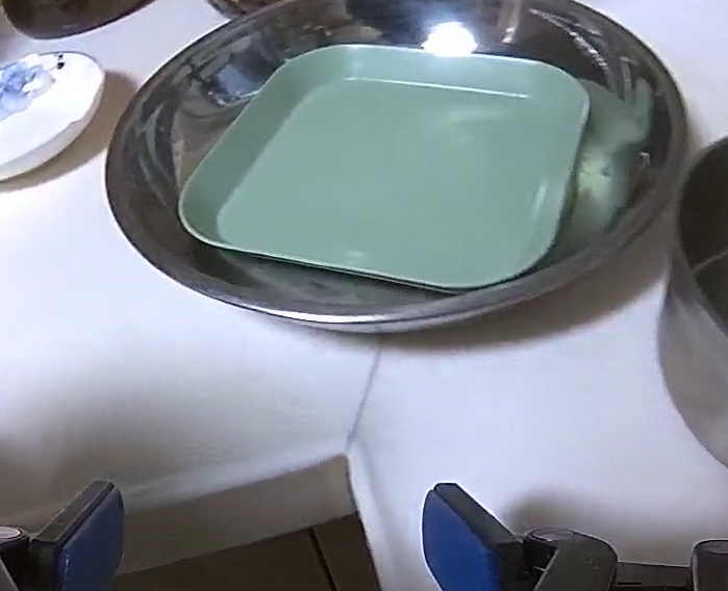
Does the camera see the steel basin at pixel (641, 82) from a shorter distance than pixel (94, 442)? (yes/no) No.
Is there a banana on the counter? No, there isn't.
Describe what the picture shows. A green square tray rests in a wide shiny metal bowl on a white counter, with a floral white dish to the left, a metal container to the right and two gripper fingers at the bottom.
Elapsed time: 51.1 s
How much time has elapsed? The elapsed time is 51.1 seconds.
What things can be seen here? Green tray, shiny metal bowl, metal pot, white dish with blue flower, white counter, gripper fingers.
